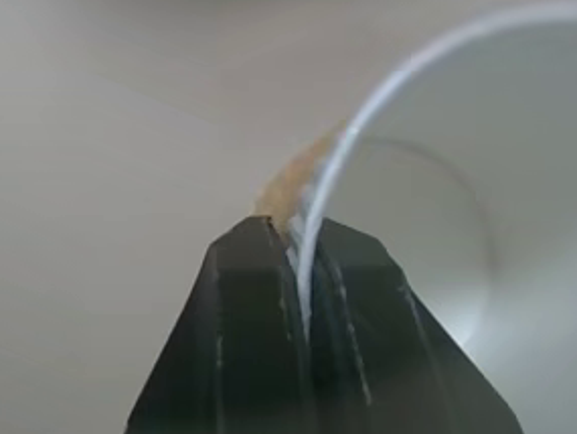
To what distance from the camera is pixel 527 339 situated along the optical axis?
0.143m

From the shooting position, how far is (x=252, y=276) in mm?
76

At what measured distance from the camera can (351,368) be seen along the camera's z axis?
0.068 meters

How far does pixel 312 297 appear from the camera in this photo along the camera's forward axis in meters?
0.078

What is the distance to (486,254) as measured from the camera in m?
0.162
